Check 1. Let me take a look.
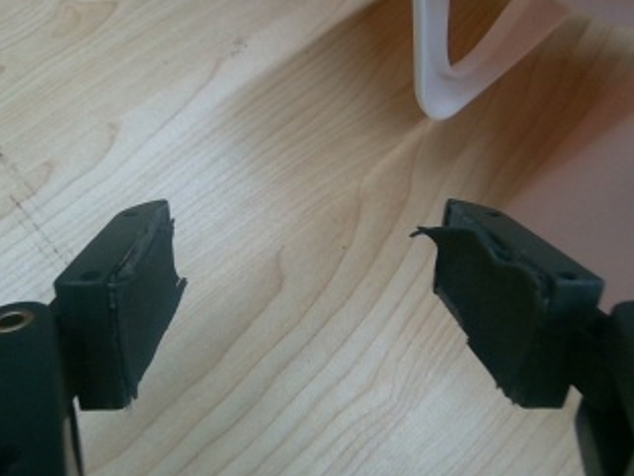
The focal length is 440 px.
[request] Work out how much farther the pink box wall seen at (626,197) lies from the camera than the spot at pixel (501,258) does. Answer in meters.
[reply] 0.157 meters
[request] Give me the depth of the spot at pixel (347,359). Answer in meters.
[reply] 0.183 meters
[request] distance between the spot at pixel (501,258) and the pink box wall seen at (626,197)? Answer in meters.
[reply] 0.203 meters
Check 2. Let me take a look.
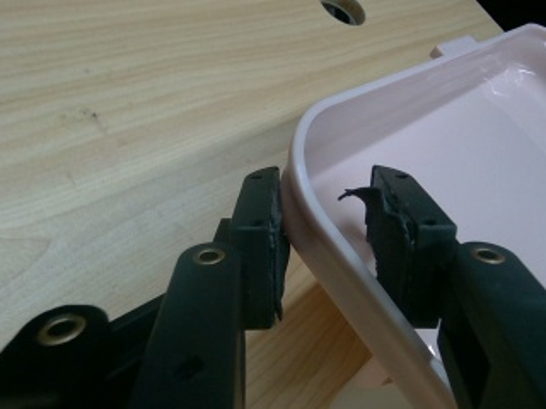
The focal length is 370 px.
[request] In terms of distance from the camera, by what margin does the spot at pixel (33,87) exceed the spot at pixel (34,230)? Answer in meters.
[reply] 0.029 meters
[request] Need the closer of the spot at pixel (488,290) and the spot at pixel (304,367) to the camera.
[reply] The spot at pixel (488,290)
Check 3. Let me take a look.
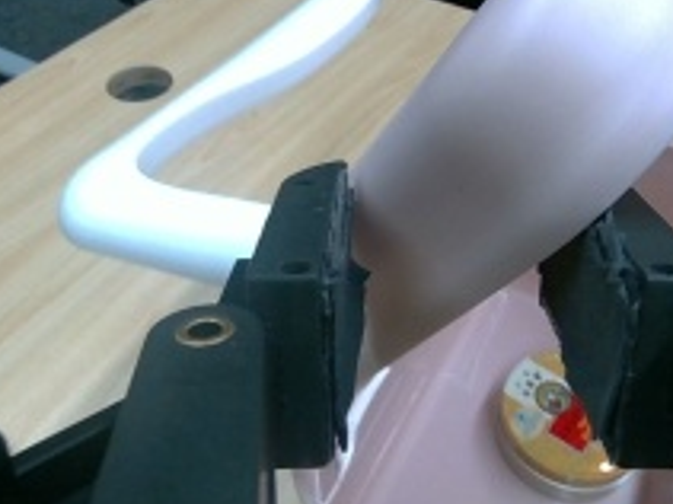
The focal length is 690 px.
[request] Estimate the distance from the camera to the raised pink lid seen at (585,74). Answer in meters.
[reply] 0.081 meters
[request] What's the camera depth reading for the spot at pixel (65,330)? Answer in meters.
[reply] 0.387 meters
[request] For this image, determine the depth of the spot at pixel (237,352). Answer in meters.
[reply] 0.072 meters
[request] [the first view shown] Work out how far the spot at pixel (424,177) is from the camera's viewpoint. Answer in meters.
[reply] 0.225 meters
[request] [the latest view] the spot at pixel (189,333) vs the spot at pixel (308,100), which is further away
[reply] The spot at pixel (308,100)
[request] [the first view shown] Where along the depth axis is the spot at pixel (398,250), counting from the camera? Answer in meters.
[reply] 0.207 meters
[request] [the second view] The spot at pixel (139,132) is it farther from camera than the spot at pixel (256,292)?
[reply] Yep
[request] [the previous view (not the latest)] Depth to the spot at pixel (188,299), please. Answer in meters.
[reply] 0.064 meters
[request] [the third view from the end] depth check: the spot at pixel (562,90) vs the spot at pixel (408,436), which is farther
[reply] The spot at pixel (562,90)
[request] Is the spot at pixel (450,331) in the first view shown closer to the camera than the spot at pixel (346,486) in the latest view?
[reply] Yep
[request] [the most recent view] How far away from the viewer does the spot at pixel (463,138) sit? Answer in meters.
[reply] 0.088 meters
